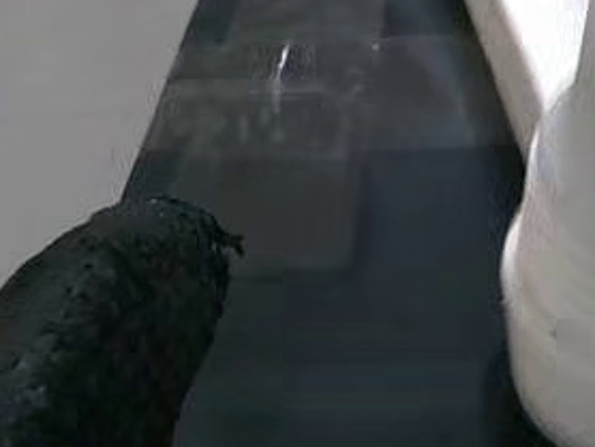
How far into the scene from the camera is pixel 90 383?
7.2 cm

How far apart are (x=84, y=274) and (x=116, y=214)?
1.4 cm

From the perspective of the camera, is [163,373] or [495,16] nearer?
[163,373]

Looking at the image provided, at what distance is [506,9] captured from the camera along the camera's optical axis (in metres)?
0.243

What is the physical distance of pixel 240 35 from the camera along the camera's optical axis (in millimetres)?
309

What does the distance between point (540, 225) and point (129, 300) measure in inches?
3.30

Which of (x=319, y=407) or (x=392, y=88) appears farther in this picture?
(x=392, y=88)

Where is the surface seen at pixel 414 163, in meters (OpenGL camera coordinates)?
(0.033, 0.017, -0.247)

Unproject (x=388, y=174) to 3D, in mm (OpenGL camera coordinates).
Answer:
(26, 14, -246)

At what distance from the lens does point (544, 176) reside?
138 millimetres

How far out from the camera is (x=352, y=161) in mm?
252

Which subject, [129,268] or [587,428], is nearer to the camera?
[129,268]

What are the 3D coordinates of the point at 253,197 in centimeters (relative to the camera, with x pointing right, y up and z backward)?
(-1.2, 0.7, -24.8)

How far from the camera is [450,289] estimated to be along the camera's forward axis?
0.213 metres

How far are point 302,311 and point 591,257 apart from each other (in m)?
0.095

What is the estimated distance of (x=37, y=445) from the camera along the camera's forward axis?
2.58 inches

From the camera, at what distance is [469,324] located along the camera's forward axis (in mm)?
205

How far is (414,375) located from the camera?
197mm

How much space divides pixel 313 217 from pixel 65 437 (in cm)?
17.3

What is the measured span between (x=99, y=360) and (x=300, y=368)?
13.4 centimetres

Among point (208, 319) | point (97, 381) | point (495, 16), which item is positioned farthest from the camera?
point (495, 16)

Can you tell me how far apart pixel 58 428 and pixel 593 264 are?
0.092 metres

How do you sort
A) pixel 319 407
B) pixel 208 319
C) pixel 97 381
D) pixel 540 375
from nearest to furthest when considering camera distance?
pixel 97 381, pixel 208 319, pixel 540 375, pixel 319 407
